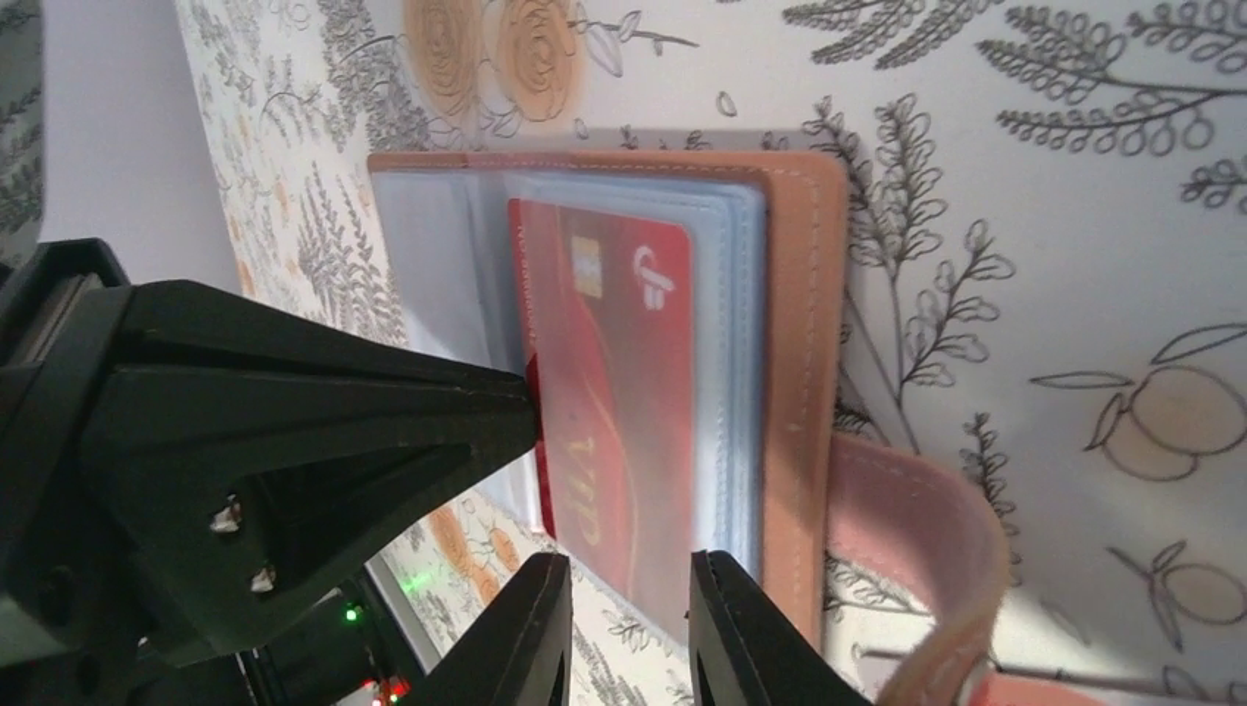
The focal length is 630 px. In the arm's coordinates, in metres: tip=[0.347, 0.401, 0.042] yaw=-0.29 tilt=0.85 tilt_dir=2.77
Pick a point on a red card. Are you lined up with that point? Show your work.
Red card: at (603, 264)
Going straight down, the gripper lands at: (733, 525)
Error right in the image ≈ -0.032 m
Error up in the image ≈ 0.040 m
Image right, in the arm's axes = (cos(yaw), sin(yaw)) = (cos(-0.29), sin(-0.29)) = (0.958, -0.286)
Image up, in the arm's axes = (-sin(yaw), cos(yaw)) = (0.286, 0.958)
Move = error right × image right + error up × image up = -0.032 × (0.958, -0.286) + 0.040 × (0.286, 0.958) = (-0.019, 0.047) m
Target = tip + move = (0.347, 0.401) + (-0.019, 0.047) = (0.328, 0.448) m
Length of the move = √((-0.019)² + 0.047²) = 0.051 m
Lined up (within 0.02 m)? 0.051 ≥ 0.02, so no
